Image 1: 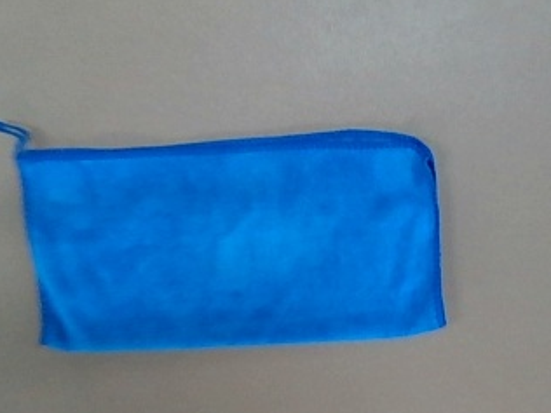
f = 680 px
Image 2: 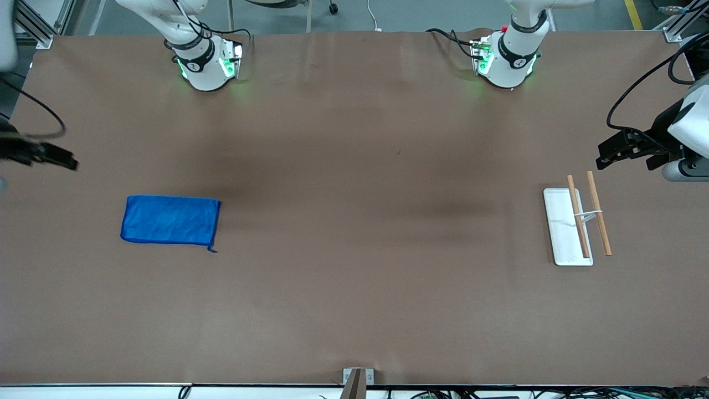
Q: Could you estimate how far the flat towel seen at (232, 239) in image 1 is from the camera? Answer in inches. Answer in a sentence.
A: From where the picture was taken, the flat towel seen at (232, 239) in image 1 is about 19.4 inches away.
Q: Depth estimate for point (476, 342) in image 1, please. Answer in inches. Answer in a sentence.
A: Point (476, 342) in image 1 is at a depth of 19.5 inches.
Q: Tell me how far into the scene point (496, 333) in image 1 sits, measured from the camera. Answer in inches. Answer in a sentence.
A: The distance between the lens and point (496, 333) in image 1 is 19.5 inches.
